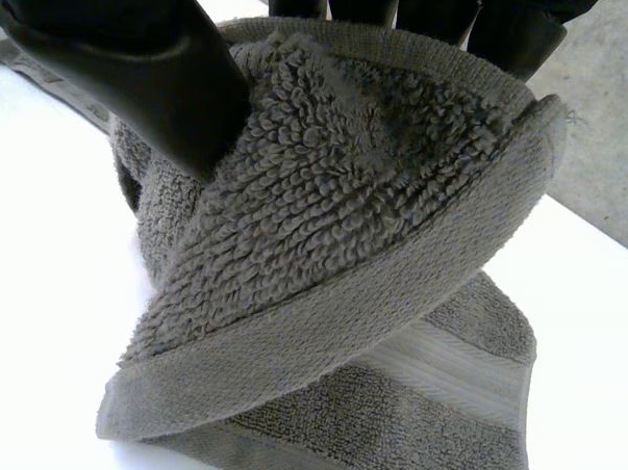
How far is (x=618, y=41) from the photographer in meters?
0.515

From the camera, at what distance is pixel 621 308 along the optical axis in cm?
46.1

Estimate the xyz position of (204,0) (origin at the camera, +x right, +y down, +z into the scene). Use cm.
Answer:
(-20.0, -43.0, 73.8)

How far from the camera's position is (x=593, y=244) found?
0.550 meters

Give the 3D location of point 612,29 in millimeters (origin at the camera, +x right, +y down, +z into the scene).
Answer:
(374, -257, 514)

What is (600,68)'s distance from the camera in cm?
53.3

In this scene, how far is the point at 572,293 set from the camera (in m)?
0.450

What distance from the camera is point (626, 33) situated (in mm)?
508

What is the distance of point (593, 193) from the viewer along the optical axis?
0.581 m

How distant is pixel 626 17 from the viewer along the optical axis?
50.3 cm

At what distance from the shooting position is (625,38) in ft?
1.673
